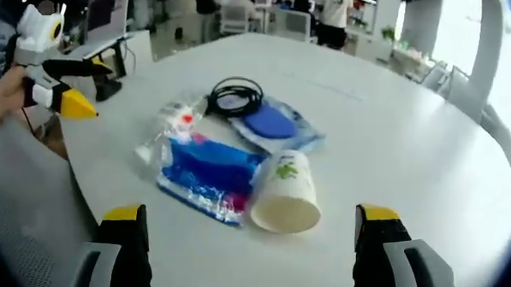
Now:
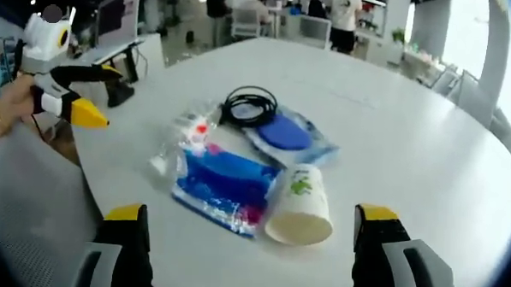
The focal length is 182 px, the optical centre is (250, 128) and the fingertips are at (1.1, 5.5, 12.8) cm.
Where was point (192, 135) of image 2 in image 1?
[177, 124]
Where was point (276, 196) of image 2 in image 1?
[261, 182]
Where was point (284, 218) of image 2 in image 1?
[270, 203]
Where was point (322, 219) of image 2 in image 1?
[308, 203]
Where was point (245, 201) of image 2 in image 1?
[230, 188]
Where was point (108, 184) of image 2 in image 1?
[95, 175]
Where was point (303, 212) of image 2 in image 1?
[288, 195]
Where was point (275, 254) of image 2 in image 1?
[261, 241]
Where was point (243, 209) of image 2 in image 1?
[228, 197]
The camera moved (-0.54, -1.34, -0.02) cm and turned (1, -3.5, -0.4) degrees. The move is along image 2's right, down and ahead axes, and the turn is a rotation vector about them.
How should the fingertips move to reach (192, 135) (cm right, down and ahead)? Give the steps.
Match in image 1: (177, 124)
Lens distortion: small
Corrected for the turn = (177, 124) rotated by (-1, 3.5, 0.4) degrees = (190, 127)
Disparity in y = 127 − 135 = -8 px, too small to triangulate
Depth ≈ 26.6 cm
Right of the camera ≈ -8.7 cm
Down from the camera ≈ 1.1 cm
Offset = (right, down, depth) − fingertips = (-8.7, 1.1, 26.6) − (1.1, 5.5, 12.8) = (-9.8, -4.4, 13.8) cm
Between the fingers? no
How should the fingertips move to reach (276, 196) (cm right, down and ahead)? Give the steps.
Match in image 1: (261, 182)
Lens distortion: too large to triangulate
Depth ≈ 18.4 cm
Right of the camera ≈ 2.8 cm
Down from the camera ≈ 7.4 cm
Offset = (right, down, depth) − fingertips = (2.8, 7.4, 18.4) − (1.1, 5.5, 12.8) = (1.7, 1.9, 5.6) cm
Between the fingers? no
